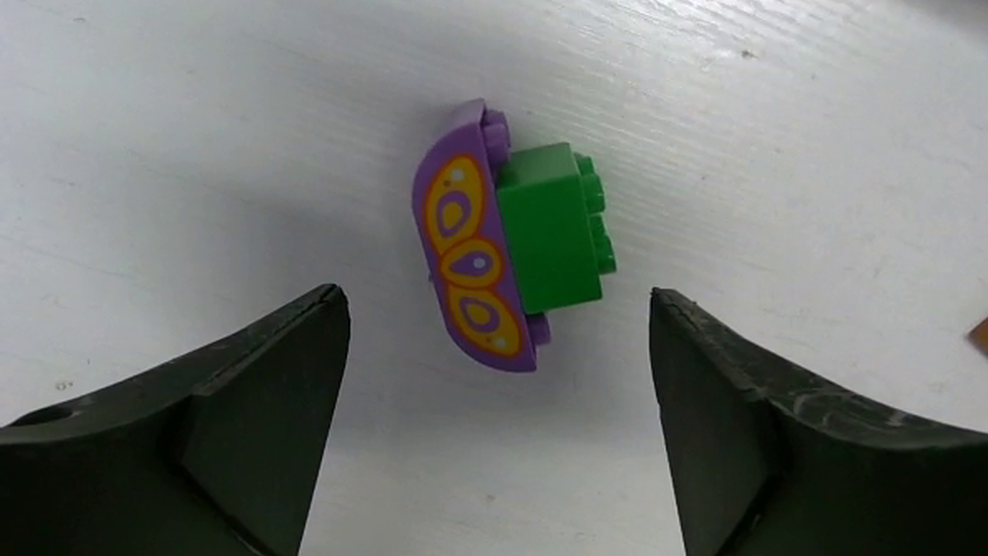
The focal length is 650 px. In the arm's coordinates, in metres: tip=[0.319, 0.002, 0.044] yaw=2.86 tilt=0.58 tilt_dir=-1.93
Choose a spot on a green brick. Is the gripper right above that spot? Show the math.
Green brick: at (548, 190)
Going straight down, the gripper lands at: (495, 297)
Gap right in the picture ≈ 0.011 m
Gap up in the picture ≈ 0.026 m
Picture right, in the arm's axes = (cos(yaw), sin(yaw)) = (cos(2.86), sin(2.86)) = (-0.961, 0.278)
Picture up, in the arm's axes = (-sin(yaw), cos(yaw)) = (-0.278, -0.961)
Move = gap right × picture right + gap up × picture up = 0.011 × (-0.961, 0.278) + 0.026 × (-0.278, -0.961) = (-0.018, -0.022) m
Goal = tip + move = (0.319, 0.002) + (-0.018, -0.022) = (0.301, -0.020) m
Distance to move = √((-0.018)² + (-0.022)²) = 0.028 m
Lined up (within 0.02 m)? 0.028 ≥ 0.02, so no
